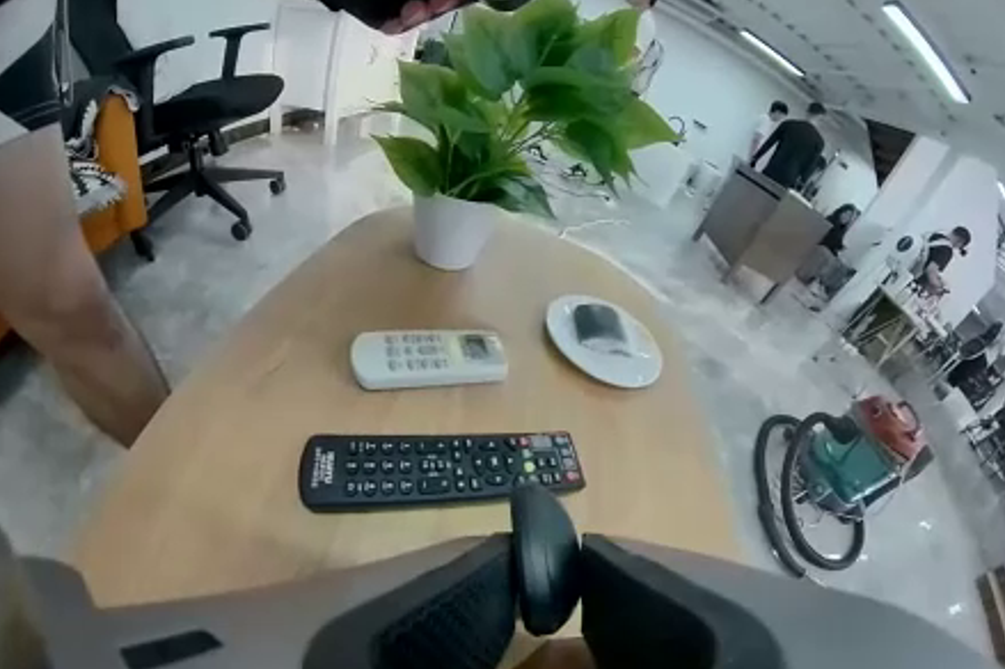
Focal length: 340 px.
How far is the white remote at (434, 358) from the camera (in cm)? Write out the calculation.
Actual size ≈ 12.9 cm
Edge pixels: (351, 361), (504, 357)
Size in the image = √((504 − 351)² + (361 − 357)²) = 153 px
Distance from the camera = focal length × actual size ÷ size in the image = 340 × 12.9 ÷ 153 = 28.7 cm
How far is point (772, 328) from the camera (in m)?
2.081
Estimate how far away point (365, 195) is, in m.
1.373
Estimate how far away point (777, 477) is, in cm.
108.7
